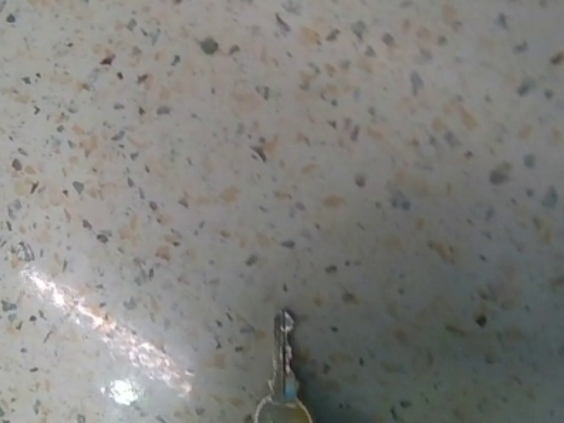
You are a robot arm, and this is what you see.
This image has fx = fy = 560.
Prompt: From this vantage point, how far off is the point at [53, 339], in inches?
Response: 4.9 inches.

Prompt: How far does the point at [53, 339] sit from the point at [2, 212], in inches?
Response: 1.3 inches.

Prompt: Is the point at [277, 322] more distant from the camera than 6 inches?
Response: No.

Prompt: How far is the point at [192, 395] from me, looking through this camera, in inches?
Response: 4.6 inches.

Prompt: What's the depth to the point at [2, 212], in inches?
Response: 5.0 inches.

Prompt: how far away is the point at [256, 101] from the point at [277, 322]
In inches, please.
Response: 1.8 inches.

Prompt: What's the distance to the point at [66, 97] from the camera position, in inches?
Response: 4.9 inches.

